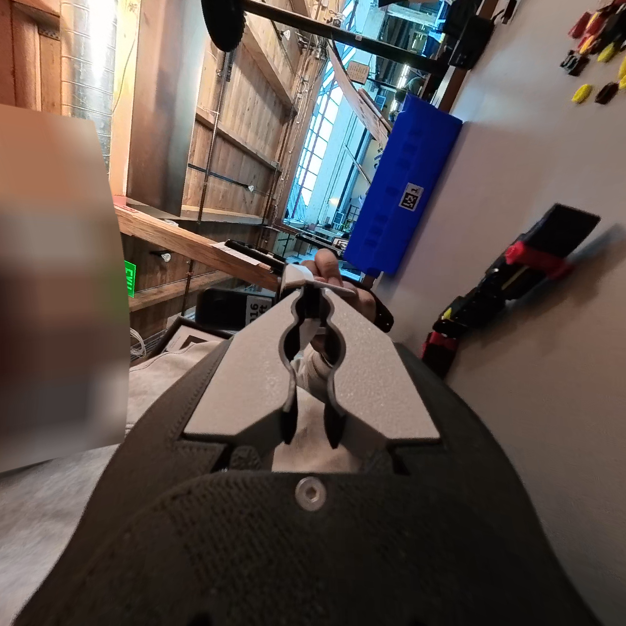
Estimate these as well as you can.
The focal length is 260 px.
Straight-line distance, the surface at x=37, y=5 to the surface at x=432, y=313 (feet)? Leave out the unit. 9.7
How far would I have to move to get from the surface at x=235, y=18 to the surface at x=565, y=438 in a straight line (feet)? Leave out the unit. 7.1
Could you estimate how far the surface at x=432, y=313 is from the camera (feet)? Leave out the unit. 0.8
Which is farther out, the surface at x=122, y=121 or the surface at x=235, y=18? surface at x=122, y=121
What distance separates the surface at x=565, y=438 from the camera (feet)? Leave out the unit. 0.3
